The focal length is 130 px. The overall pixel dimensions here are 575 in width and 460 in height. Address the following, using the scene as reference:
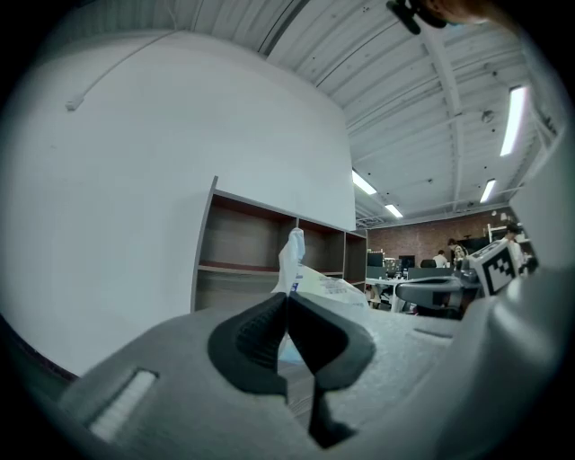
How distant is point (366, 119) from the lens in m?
1.357

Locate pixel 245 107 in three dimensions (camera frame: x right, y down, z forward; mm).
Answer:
(-231, -668, 578)

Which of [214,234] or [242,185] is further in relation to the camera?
[242,185]

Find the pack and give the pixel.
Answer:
(330, 287)

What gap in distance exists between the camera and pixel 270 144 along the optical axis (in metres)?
0.642

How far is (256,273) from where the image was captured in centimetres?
39.8

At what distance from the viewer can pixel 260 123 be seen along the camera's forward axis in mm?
617

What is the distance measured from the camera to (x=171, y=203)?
38.6 centimetres

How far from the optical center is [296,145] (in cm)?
74.3

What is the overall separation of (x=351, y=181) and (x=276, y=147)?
0.715m

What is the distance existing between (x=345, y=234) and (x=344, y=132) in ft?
3.780

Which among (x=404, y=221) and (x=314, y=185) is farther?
(x=404, y=221)

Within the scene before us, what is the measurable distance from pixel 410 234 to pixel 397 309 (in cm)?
323.6

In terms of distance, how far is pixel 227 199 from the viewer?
0.385 meters

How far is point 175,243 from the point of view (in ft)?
1.264

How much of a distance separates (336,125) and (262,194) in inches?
44.83

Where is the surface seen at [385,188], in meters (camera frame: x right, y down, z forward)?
(2.454, -1.020, 2.894)

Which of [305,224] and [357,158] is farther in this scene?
[357,158]
